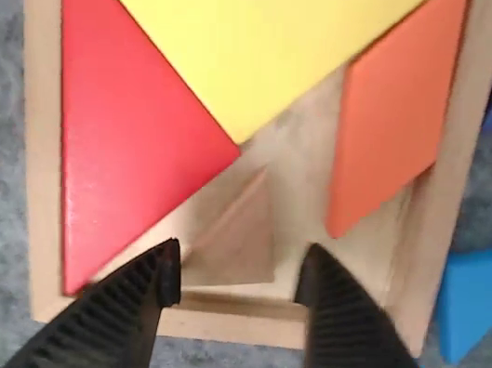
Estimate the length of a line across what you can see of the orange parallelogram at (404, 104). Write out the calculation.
Physical span: about 2.7 cm
Edge pixels: (343, 91), (445, 113)
Span in the image = sqrt((445 - 343)^2 + (113 - 91)^2) = 104 px
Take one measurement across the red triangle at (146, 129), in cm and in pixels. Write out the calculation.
Physical span: about 4.6 cm
Edge pixels: (62, 129), (222, 129)
Span in the image = 222 - 62 = 160 px
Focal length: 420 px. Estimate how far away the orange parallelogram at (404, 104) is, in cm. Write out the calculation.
Depth = focal length * physical span / span in the image = 420 * 2.7 / 104 = 10.9 cm
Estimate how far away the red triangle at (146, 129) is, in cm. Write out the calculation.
Depth = focal length * physical span / span in the image = 420 * 4.6 / 160 = 12.1 cm
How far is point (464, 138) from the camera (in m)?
0.114
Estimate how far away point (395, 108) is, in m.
0.112
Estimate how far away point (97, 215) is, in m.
0.129
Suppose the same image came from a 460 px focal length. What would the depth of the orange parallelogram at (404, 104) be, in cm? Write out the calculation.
Depth = focal length * physical span / span in the image = 460 * 2.7 / 104 = 11.9 cm
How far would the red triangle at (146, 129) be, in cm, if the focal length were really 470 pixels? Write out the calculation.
Depth = focal length * physical span / span in the image = 470 * 4.6 / 160 = 13.5 cm
